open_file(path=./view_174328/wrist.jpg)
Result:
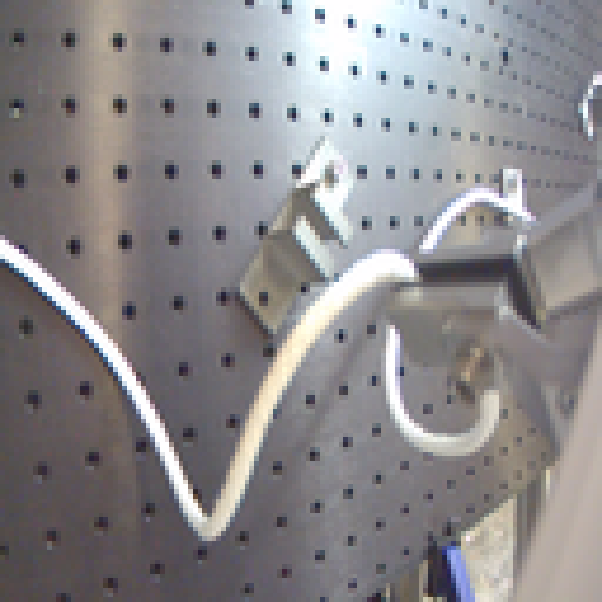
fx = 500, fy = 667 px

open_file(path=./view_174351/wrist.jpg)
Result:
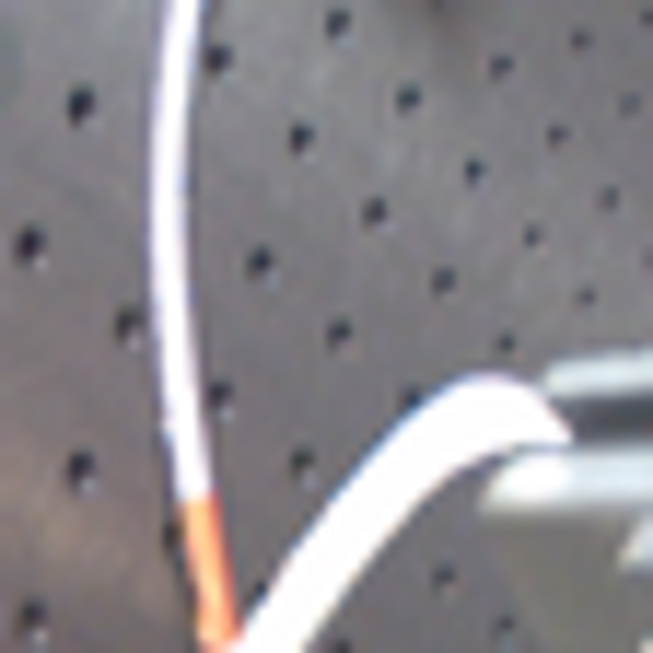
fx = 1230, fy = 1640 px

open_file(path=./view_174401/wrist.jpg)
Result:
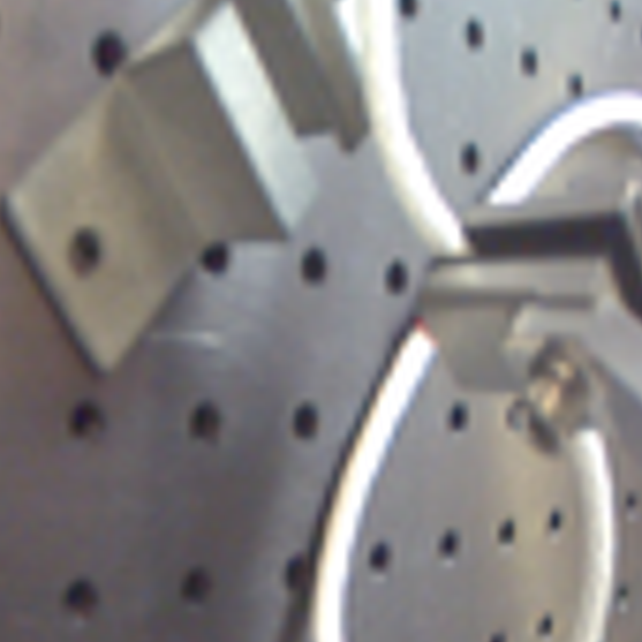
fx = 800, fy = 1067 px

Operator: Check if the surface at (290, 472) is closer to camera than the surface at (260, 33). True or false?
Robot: False.
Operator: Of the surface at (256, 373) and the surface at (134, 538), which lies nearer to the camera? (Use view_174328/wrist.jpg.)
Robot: surface at (134, 538)
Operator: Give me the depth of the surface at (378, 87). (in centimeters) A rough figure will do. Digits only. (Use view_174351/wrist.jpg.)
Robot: 29
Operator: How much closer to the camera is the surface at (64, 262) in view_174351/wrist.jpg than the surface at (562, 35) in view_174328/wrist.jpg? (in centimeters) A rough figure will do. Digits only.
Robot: 24
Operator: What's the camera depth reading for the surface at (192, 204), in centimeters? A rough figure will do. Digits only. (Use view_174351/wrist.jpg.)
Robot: 25
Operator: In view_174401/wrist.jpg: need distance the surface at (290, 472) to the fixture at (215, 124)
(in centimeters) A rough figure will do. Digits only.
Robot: 6
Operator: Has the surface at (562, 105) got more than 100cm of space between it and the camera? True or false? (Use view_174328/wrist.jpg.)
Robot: False.
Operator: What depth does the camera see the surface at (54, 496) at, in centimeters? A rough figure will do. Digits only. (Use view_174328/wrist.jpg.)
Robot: 19
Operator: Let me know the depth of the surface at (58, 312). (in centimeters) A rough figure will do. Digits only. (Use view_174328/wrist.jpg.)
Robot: 20
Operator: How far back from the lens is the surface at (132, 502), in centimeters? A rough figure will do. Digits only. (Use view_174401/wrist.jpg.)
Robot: 14
